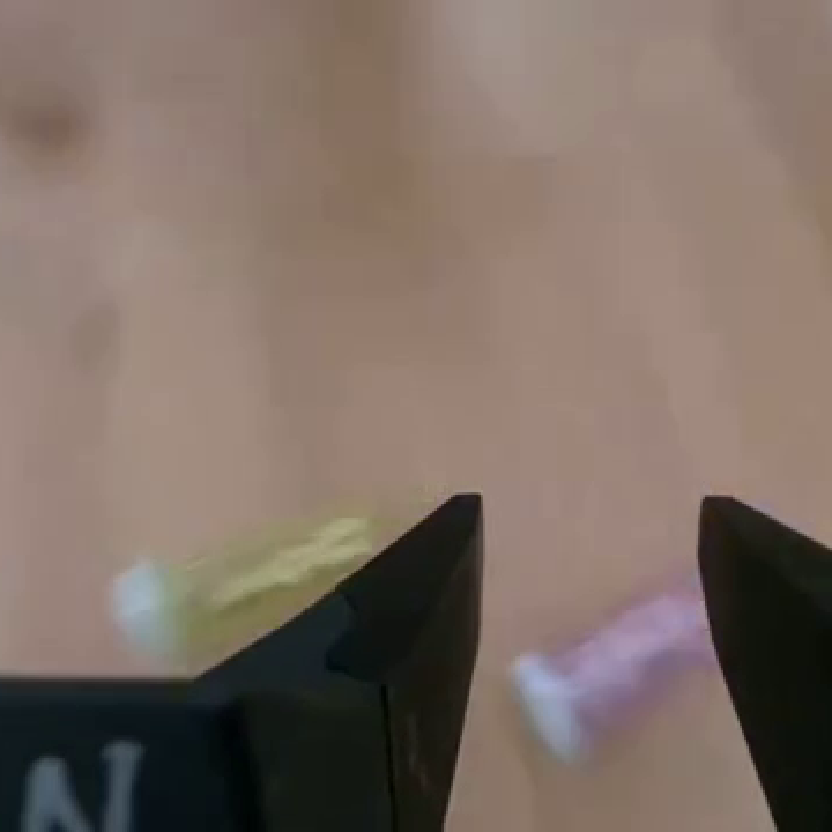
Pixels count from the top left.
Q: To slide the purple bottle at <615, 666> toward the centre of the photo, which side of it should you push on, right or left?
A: right
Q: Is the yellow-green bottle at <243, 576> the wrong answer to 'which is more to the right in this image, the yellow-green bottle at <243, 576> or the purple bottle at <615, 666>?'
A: yes
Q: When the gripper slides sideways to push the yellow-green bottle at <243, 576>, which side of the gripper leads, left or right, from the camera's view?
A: left
